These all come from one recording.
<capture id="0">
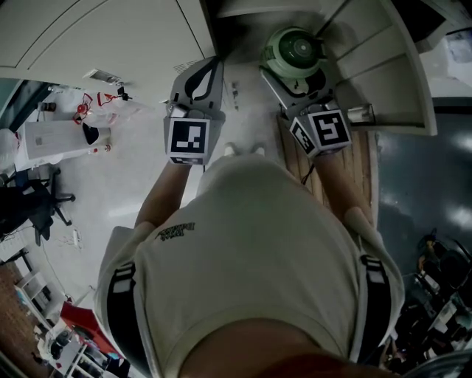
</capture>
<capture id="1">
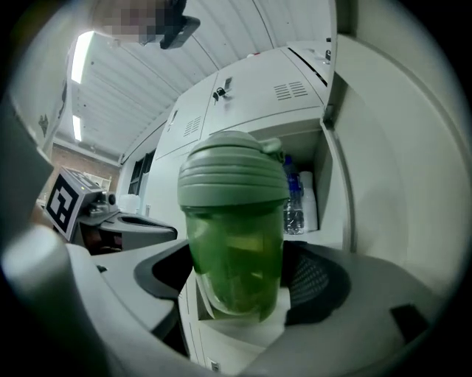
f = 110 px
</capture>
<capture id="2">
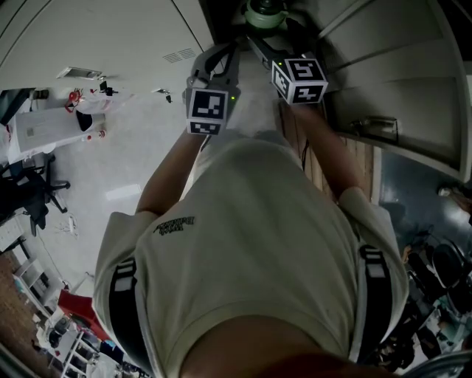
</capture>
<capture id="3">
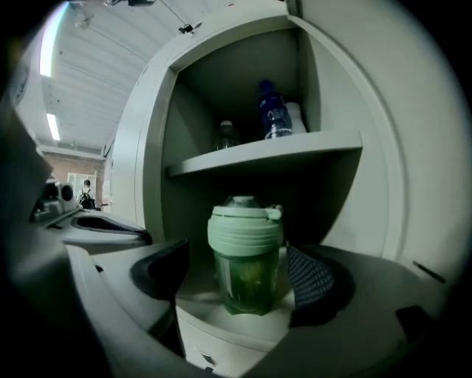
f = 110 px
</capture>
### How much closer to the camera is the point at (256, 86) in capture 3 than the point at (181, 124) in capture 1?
109 mm

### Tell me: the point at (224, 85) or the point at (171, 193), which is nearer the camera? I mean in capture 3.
the point at (171, 193)

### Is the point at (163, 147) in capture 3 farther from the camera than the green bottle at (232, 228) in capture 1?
yes

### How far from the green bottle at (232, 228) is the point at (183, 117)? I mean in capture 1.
466 mm

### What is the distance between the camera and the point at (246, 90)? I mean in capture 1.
241 mm

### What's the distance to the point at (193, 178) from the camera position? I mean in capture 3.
250 mm

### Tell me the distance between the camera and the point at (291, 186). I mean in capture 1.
284 mm

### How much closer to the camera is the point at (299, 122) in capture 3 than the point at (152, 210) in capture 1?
50 mm

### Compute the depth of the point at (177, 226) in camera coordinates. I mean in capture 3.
197 mm

